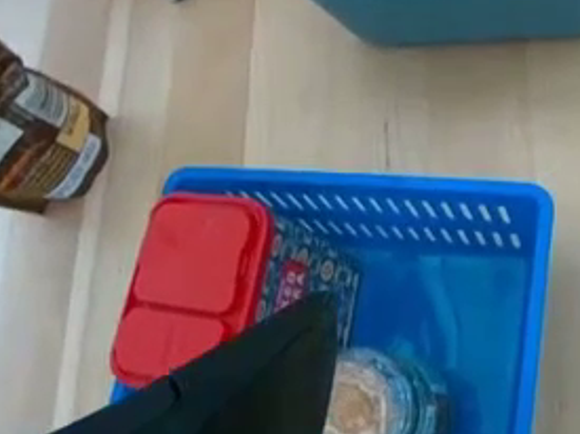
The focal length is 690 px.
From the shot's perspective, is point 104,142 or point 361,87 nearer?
point 361,87

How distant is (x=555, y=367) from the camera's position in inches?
9.71

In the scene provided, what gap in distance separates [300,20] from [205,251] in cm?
16.7

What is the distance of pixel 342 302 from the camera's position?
28.4cm

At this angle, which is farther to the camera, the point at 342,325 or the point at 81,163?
the point at 81,163

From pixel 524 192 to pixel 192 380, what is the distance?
16.1 cm

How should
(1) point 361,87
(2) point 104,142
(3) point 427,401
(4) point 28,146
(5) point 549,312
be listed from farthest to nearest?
(2) point 104,142 → (4) point 28,146 → (1) point 361,87 → (5) point 549,312 → (3) point 427,401

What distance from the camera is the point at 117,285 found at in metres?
0.36

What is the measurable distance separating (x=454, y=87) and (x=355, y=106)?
0.159ft

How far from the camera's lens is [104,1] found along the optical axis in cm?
42.3

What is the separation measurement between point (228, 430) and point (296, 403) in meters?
0.02

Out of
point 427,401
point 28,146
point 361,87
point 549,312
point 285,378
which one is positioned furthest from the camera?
point 28,146

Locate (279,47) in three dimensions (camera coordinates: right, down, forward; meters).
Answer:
(-0.004, -0.086, 0.353)

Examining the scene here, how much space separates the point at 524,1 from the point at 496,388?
5.85 inches

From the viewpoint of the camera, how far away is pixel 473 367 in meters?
0.26

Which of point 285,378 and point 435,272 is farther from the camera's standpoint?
point 435,272

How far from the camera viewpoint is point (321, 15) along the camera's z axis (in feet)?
1.14

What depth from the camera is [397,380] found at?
8.70 inches

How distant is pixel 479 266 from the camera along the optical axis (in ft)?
0.88

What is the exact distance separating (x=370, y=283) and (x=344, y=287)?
13mm

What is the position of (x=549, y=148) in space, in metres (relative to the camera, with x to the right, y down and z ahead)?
(0.108, -0.029, 0.270)

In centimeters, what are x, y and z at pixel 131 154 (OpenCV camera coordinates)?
(-7.9, -3.2, 37.9)

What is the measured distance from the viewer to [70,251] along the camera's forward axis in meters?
0.38
